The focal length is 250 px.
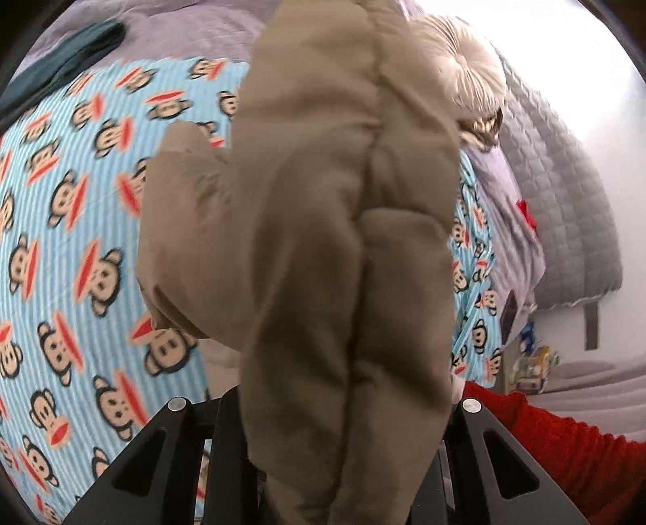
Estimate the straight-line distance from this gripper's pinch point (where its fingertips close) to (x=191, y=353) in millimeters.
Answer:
207

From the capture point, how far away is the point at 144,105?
0.852 ft

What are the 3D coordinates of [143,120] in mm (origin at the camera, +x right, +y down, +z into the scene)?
(-287, -245, 259)

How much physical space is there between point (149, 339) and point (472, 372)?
1.977 feet

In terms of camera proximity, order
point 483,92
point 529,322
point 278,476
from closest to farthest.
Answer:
point 278,476
point 483,92
point 529,322

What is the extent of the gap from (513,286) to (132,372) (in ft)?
2.85

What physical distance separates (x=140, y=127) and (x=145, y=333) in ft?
1.02

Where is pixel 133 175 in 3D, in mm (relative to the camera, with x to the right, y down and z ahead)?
(-263, -137, 246)

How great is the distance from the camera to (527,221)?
0.65m

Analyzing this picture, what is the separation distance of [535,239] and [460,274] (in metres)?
0.44

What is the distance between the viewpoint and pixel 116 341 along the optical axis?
0.21 meters

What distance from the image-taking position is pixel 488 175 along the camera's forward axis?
1.983 ft

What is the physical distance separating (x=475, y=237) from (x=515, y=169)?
0.56 meters

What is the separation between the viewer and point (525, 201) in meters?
0.72

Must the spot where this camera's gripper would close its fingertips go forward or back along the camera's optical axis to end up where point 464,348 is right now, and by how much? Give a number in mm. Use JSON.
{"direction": "forward", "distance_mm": 326}

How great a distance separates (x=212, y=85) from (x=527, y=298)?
1073 millimetres

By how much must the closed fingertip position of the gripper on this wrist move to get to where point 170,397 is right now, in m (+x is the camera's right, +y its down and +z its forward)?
(-0.182, 0.109, 0.095)

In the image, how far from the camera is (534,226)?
683mm

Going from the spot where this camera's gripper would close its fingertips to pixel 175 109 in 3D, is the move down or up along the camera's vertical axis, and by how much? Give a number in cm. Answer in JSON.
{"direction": "up", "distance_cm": 31.0}

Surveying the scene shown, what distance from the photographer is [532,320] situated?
87.5cm

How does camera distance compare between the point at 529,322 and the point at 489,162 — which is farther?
the point at 529,322

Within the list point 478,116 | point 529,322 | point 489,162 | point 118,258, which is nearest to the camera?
point 118,258

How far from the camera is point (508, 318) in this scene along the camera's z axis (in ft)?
1.75

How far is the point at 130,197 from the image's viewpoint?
24.2 centimetres

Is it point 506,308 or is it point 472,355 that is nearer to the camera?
point 472,355

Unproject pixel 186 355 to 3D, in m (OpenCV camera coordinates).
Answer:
(-0.162, 0.095, 0.250)

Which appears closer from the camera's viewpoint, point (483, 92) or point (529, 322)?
point (483, 92)
